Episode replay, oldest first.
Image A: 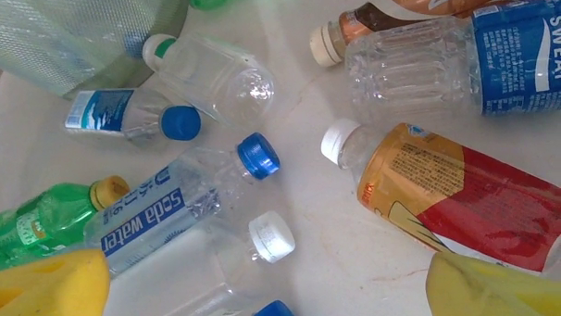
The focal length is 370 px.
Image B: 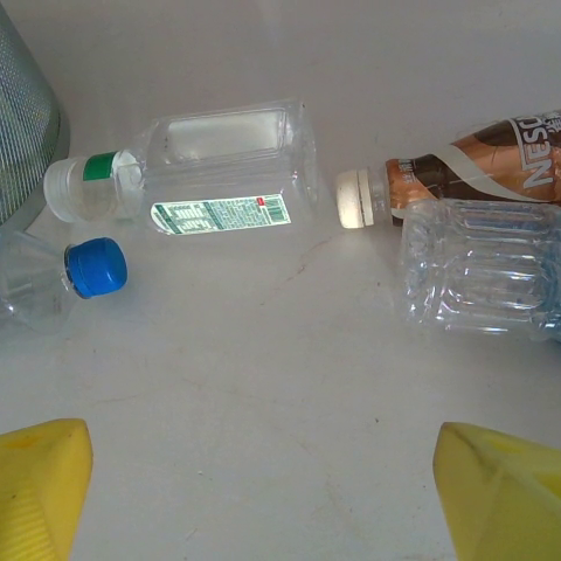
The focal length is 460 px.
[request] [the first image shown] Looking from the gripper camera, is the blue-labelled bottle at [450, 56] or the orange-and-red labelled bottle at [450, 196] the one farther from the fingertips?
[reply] The blue-labelled bottle
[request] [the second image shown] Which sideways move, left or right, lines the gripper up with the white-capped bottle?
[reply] Left
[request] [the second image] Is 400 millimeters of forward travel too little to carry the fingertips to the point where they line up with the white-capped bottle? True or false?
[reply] False
